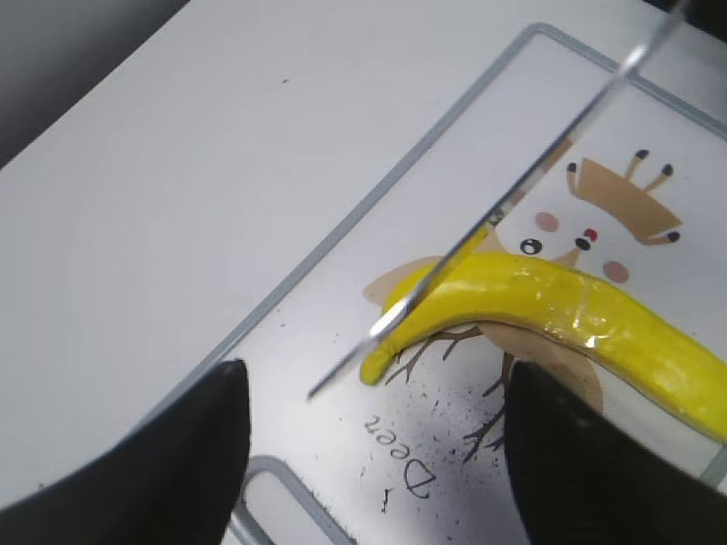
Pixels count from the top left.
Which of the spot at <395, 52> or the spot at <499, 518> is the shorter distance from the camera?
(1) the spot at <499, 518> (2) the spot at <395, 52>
(1)
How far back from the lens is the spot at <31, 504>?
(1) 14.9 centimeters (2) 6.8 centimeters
(2)
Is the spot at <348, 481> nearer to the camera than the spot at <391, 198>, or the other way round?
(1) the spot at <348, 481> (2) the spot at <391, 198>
(1)
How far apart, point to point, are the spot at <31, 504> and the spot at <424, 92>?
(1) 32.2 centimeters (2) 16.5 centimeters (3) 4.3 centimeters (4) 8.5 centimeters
(1)
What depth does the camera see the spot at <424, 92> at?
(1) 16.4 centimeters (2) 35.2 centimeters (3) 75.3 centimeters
(2)
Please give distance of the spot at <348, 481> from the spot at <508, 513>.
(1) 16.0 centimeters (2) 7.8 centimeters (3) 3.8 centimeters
(2)
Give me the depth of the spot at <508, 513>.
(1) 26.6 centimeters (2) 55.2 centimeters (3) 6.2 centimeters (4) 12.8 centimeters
(1)
